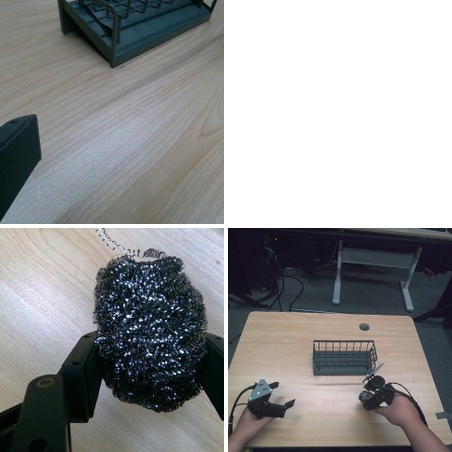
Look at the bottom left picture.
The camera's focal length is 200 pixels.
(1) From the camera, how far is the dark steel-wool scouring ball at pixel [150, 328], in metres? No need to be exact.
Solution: Approximately 0.07 m.
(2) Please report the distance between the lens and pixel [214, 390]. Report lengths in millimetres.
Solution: Estimated at 75 mm.
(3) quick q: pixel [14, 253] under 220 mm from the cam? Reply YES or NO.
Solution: YES
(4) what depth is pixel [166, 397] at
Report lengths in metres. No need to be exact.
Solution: Maybe 0.07 m.
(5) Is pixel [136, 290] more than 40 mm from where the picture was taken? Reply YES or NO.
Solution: YES
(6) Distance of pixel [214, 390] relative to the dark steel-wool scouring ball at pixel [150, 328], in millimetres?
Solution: Estimated: 37 mm.
